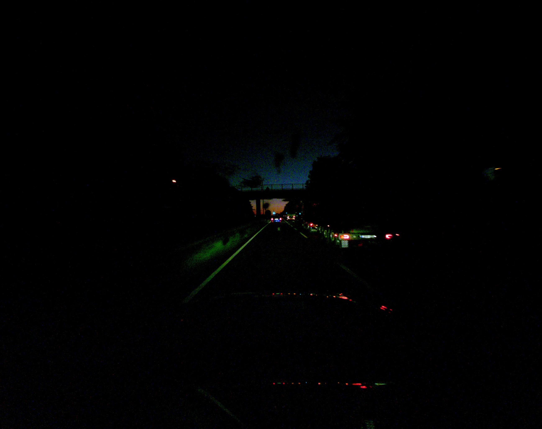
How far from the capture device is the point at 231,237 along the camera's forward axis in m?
8.78

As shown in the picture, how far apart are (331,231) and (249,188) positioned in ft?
92.6

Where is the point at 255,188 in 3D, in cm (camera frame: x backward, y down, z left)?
(-3576, -437, 347)

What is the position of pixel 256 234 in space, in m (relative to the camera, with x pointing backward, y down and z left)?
(-14.94, 1.56, 1.36)

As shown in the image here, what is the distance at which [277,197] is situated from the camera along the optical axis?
130 feet

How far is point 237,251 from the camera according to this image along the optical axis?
8.17 m

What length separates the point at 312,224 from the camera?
14.5 meters

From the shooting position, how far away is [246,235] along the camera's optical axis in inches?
536

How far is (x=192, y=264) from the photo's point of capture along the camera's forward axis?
198 inches

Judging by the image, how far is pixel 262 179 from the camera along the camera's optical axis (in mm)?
55128

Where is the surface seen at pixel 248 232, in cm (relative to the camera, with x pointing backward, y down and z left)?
(-1500, 143, 191)

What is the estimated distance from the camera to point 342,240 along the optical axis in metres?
7.84

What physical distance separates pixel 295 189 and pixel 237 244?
26409 mm

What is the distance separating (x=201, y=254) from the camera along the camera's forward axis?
19.1ft
